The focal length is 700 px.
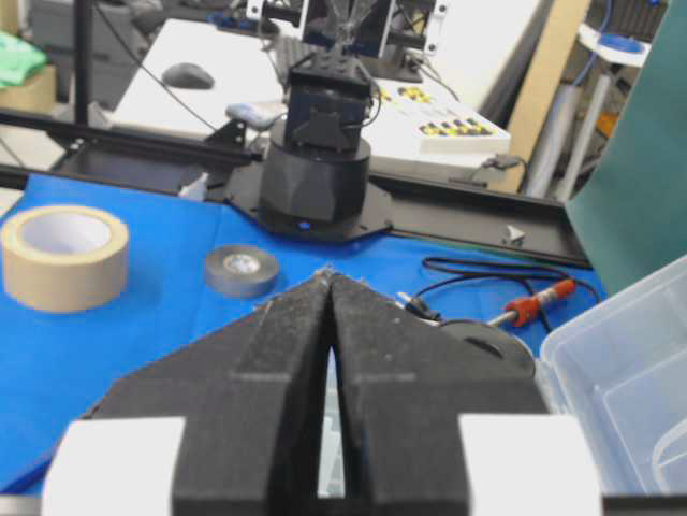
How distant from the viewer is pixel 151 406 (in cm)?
8.4

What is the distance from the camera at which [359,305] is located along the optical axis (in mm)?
130

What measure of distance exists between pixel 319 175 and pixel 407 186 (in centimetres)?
18.9

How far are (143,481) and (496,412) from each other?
4.1 cm

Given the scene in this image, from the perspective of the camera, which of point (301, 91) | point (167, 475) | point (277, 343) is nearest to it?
point (167, 475)

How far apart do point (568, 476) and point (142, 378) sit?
0.054 metres

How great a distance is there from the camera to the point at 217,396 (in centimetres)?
8.7

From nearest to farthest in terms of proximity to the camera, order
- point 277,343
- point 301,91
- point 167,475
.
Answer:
point 167,475, point 277,343, point 301,91

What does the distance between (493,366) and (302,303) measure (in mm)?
44

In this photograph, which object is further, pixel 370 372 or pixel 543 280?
pixel 543 280

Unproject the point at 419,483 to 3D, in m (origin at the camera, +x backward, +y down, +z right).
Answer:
(-0.076, 0.023, 0.009)

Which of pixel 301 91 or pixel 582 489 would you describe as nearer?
pixel 582 489

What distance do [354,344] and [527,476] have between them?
1.35 inches

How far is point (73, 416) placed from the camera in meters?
0.491

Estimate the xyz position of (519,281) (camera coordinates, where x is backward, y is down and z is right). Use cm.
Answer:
(-69.1, 1.3, 17.8)

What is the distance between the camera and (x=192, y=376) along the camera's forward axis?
94 millimetres

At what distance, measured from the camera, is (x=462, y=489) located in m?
0.077

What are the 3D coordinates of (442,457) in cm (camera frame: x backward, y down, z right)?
(-7.7, 2.1, 1.1)

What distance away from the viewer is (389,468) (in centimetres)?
7.6

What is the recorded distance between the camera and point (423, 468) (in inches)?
3.02

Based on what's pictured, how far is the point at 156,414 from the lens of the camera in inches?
3.23

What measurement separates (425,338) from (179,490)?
0.047 metres

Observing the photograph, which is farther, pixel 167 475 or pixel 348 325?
pixel 348 325
